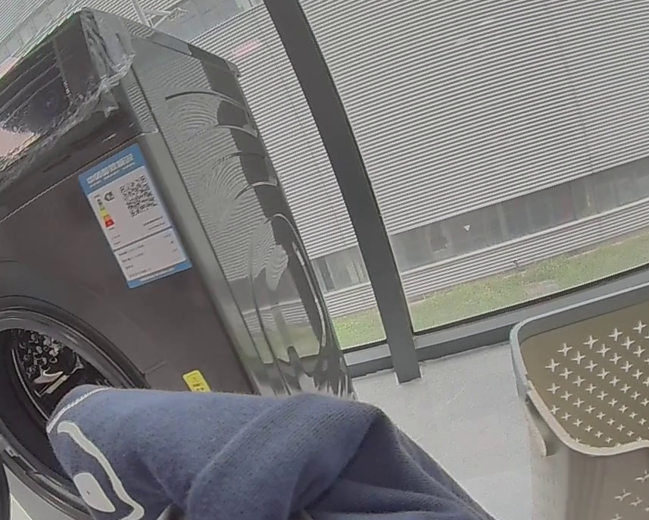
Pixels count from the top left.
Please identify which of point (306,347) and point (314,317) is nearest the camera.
point (306,347)
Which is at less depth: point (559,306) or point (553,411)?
point (553,411)
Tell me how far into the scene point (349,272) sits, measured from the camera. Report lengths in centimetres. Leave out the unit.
112.2
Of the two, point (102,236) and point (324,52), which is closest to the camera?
point (102,236)
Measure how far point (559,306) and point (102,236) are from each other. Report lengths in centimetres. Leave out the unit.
114.3
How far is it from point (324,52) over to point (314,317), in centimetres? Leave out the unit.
71.3
